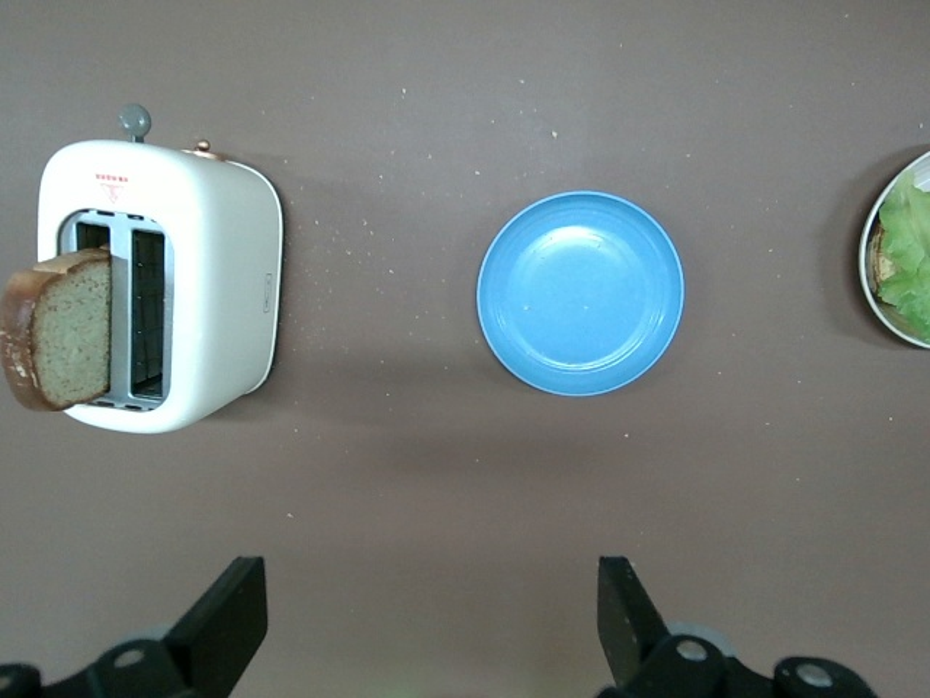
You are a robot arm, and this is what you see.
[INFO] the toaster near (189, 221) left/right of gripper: left
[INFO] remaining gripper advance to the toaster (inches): 10.1
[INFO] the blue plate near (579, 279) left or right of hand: right
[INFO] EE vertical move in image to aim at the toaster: up
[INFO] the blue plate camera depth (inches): 21.9
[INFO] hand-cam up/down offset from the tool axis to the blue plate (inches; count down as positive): -4.0
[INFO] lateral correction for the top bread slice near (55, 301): left
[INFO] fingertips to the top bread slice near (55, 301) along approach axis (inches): 8.3
